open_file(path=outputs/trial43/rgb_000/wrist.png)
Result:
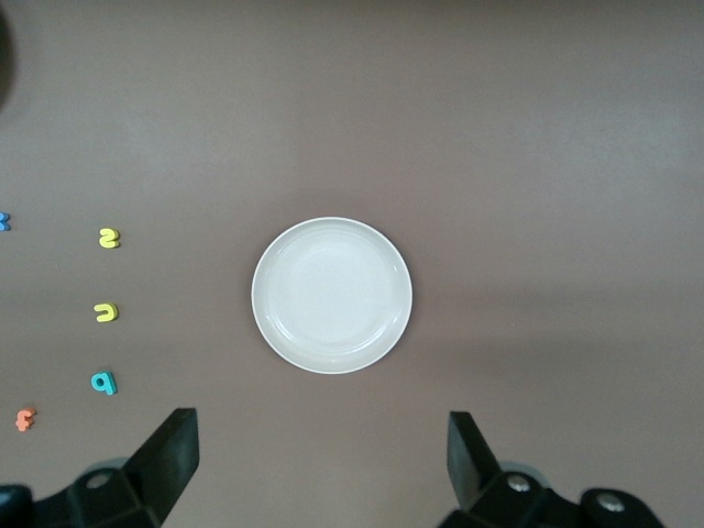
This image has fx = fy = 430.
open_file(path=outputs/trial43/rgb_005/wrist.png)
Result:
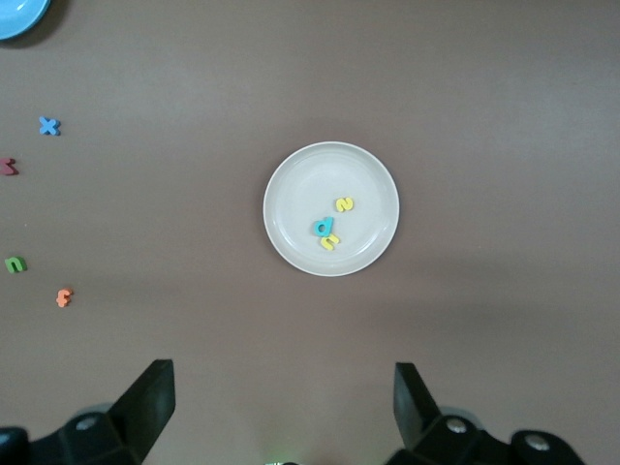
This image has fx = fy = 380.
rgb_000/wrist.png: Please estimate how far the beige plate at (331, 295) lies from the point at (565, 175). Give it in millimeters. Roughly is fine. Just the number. 328
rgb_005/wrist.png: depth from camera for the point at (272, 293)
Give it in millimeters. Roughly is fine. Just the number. 599
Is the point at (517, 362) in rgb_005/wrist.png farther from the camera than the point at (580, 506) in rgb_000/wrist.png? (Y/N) Y
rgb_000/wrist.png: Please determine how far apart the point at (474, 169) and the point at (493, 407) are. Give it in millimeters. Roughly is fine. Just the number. 314
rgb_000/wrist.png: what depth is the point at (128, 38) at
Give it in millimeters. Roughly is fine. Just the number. 508
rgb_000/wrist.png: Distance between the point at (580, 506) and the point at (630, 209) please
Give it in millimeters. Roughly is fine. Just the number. 536
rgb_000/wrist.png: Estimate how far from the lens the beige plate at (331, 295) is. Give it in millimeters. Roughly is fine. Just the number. 545
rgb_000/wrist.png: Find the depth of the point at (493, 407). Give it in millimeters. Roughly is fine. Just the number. 568
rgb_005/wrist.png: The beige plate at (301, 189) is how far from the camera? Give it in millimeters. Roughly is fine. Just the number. 560
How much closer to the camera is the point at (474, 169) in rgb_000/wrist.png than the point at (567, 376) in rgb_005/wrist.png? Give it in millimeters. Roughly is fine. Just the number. 86
